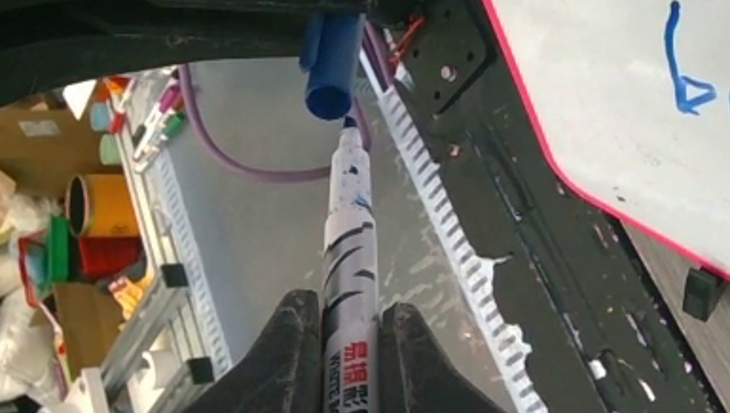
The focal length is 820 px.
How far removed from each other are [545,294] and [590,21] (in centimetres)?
22.4

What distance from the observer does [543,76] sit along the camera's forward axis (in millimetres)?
394

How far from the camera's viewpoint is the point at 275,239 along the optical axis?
770 millimetres

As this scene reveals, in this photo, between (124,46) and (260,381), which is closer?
(260,381)

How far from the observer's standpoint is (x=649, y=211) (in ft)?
1.335

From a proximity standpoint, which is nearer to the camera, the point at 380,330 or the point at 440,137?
the point at 380,330

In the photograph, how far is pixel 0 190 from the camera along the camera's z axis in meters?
3.021

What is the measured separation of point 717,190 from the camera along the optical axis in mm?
341

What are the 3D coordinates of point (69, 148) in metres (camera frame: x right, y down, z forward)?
(-1.096, -0.215, 3.053)

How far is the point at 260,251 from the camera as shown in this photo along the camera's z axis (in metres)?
0.797

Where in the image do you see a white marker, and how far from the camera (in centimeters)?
[353, 262], 14.7 centimeters

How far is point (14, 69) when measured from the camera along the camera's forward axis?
0.528 feet

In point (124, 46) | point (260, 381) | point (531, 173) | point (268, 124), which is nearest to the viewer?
point (260, 381)

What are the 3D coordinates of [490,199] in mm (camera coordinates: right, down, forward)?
(84, -4, 547)

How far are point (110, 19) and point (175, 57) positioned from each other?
0.061 ft

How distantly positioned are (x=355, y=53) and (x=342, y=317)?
0.273 feet

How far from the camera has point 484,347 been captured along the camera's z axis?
1.805 feet

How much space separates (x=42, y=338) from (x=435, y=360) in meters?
3.288
